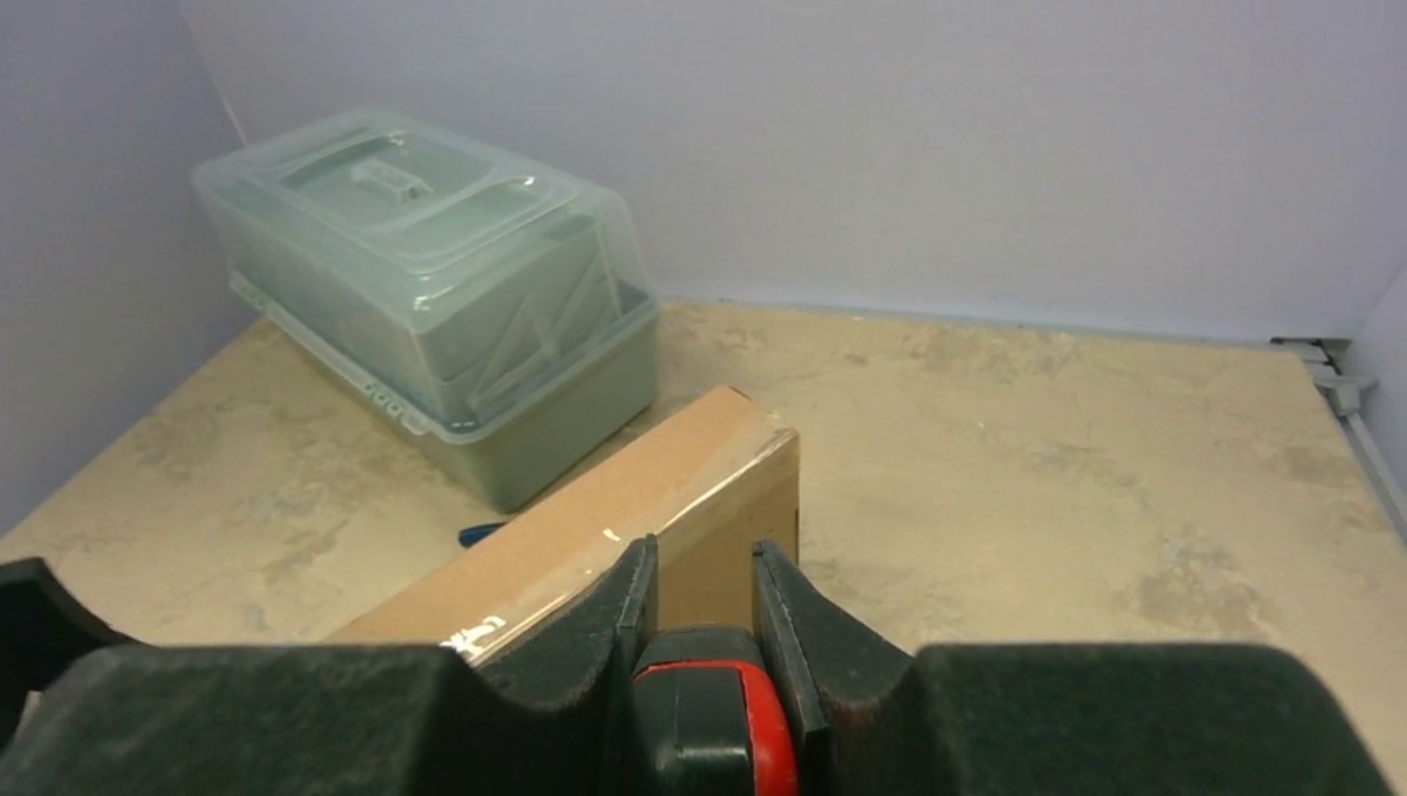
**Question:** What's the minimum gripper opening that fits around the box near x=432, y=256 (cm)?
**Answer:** 22.9 centimeters

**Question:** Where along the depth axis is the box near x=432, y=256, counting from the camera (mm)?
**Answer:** 488 millimeters

